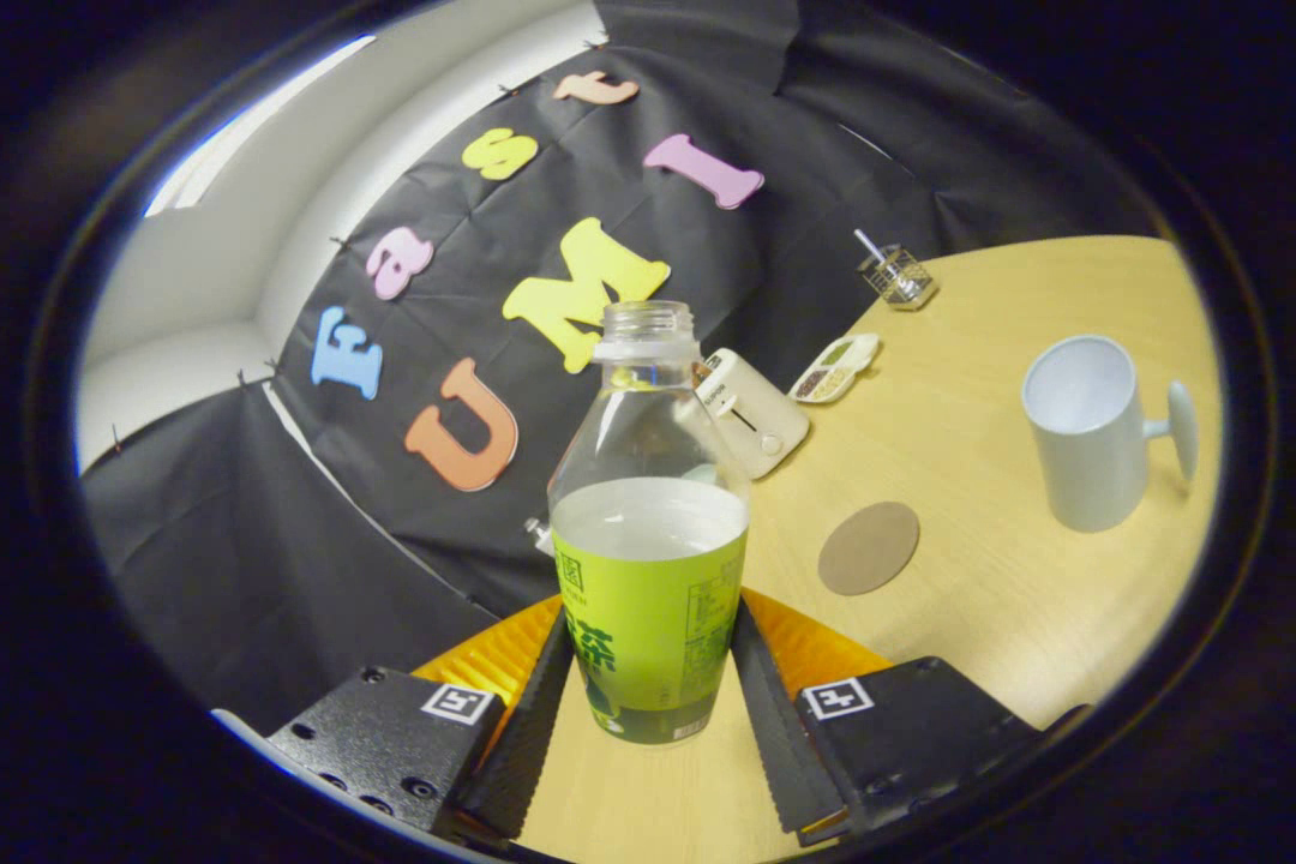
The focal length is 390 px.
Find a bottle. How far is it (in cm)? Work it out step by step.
Position in the image: (651, 481)
Edge pixels: (551, 522), (748, 522)
Size in pixels = 748 − 551 = 197 px
Physical size ≈ 5.5 cm
Distance from the camera = focal length × physical size ÷ size in pixels = 390 × 5.5 ÷ 197 = 10.9 cm
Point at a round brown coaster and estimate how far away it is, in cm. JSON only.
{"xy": [869, 547], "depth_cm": 27.6}
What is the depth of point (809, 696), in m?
0.061
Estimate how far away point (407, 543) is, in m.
0.835
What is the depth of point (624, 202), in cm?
72.8
